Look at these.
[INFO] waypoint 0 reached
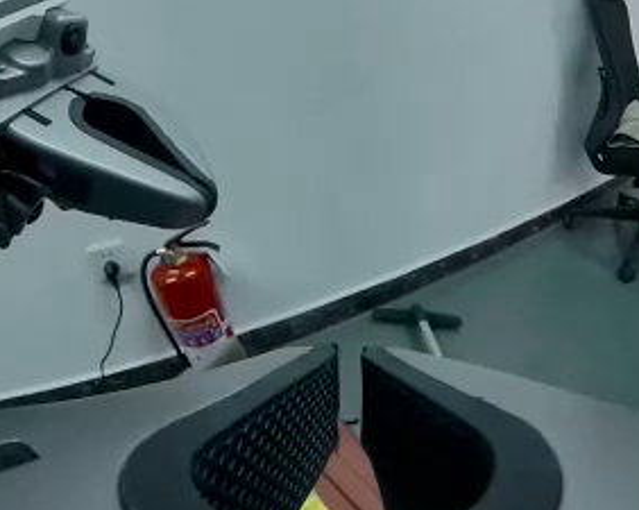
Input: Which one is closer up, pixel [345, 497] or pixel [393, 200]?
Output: pixel [345, 497]
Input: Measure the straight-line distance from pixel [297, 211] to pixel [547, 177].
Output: ~105.4 centimetres
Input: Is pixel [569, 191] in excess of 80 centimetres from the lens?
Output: yes
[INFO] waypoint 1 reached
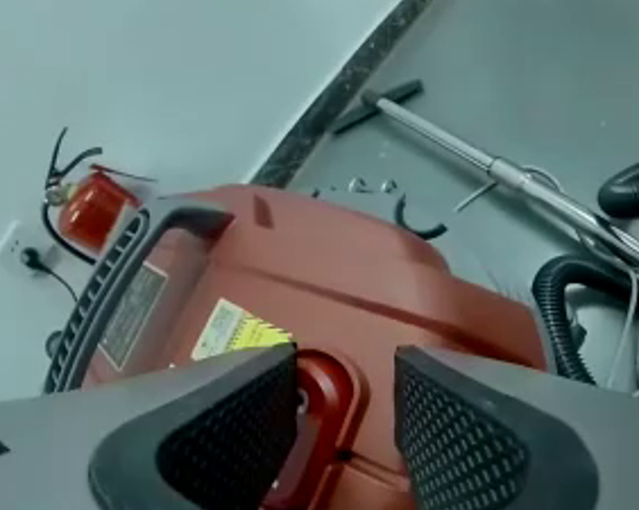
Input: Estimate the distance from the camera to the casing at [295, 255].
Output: ~16.4 centimetres
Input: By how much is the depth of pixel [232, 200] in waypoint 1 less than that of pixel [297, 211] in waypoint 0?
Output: 65.9 centimetres
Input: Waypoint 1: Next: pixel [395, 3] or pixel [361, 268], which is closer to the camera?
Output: pixel [361, 268]
